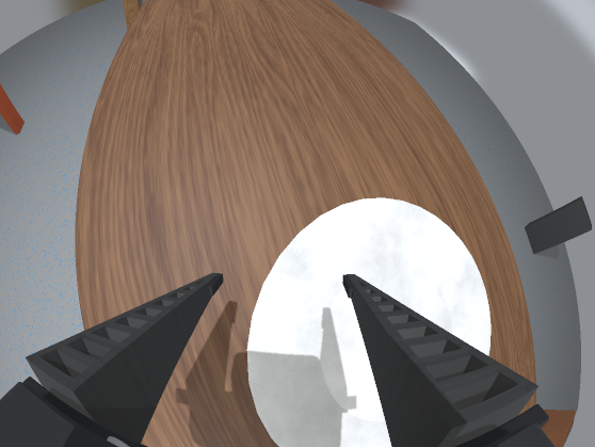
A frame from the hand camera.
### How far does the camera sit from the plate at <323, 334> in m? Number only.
0.163

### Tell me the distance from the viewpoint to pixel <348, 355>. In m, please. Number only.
0.161

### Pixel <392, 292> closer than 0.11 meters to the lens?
No

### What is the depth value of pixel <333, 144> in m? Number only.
0.240

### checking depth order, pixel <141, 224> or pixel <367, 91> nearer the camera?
pixel <141, 224>

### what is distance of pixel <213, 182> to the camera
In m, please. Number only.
0.190

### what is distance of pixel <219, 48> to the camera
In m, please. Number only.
0.268

